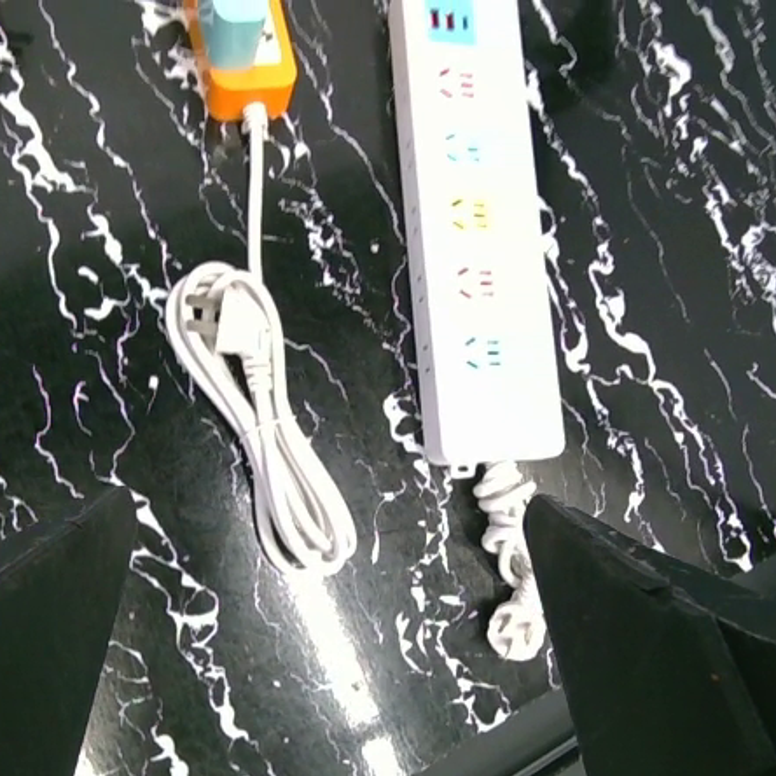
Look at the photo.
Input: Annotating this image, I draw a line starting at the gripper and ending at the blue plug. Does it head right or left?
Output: left
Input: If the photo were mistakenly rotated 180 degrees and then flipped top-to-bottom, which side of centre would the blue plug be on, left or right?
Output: right
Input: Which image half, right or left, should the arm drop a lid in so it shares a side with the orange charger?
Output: left
